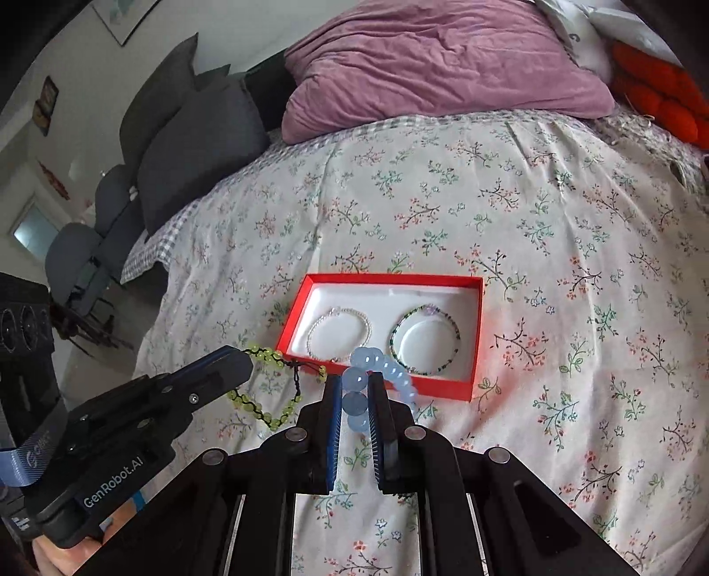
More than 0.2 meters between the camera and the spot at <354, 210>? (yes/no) yes
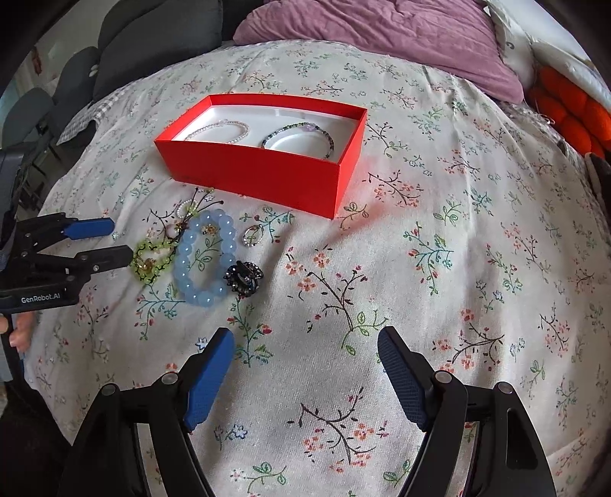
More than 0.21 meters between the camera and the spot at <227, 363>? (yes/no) no
